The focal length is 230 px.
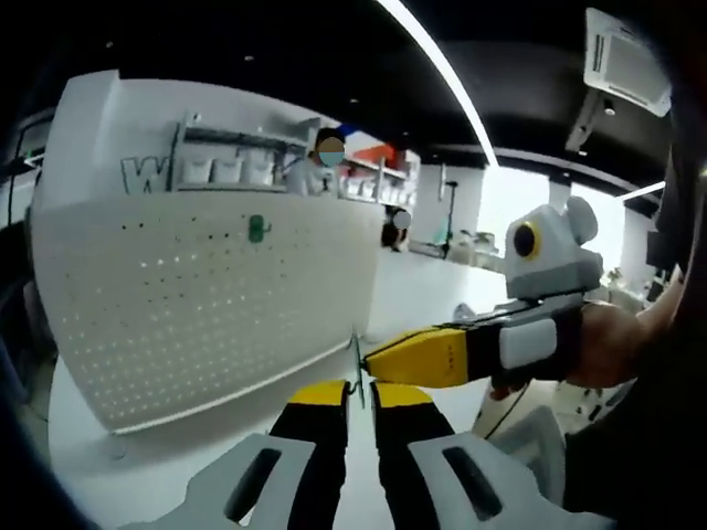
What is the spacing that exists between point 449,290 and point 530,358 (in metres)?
1.155

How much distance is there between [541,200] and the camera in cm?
390.9

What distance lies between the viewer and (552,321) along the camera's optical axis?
8.3 centimetres

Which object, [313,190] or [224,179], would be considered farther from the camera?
[224,179]

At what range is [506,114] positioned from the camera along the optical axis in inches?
94.93

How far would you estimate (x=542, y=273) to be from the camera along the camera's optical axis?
12.0 cm

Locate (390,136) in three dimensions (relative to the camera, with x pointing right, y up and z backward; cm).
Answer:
(66.7, 265.6, -409.8)

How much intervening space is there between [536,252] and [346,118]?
407.8 centimetres

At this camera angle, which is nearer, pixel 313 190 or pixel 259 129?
pixel 313 190

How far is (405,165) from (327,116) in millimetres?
2146

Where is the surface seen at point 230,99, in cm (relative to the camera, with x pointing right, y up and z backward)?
(-149.9, 201.7, -193.2)

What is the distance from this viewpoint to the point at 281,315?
41.8cm

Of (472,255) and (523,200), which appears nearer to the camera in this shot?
(472,255)

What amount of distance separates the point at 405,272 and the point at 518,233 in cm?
129.2

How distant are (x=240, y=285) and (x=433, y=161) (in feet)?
18.931

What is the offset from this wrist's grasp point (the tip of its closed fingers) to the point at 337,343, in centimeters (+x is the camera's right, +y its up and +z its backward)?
(-4.7, -13.9, -45.7)

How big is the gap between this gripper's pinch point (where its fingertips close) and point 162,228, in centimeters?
28.4

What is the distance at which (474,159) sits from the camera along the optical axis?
15.254ft

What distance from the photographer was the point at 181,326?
0.268 m

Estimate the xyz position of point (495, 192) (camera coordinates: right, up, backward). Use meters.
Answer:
(3.181, 1.780, -4.514)

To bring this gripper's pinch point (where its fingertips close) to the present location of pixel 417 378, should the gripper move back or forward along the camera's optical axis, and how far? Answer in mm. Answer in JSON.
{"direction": "back", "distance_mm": 27}

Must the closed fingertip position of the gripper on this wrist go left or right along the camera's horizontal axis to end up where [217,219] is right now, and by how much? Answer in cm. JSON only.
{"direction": "left", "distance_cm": 19.3}

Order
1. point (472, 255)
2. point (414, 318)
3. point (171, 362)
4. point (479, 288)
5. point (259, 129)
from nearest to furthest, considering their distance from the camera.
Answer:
1. point (171, 362)
2. point (414, 318)
3. point (479, 288)
4. point (259, 129)
5. point (472, 255)

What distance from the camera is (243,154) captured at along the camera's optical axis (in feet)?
7.681

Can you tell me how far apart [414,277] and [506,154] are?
441.4 centimetres

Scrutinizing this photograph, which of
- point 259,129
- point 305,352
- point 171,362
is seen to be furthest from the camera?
point 259,129

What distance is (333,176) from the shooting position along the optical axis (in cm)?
163.5
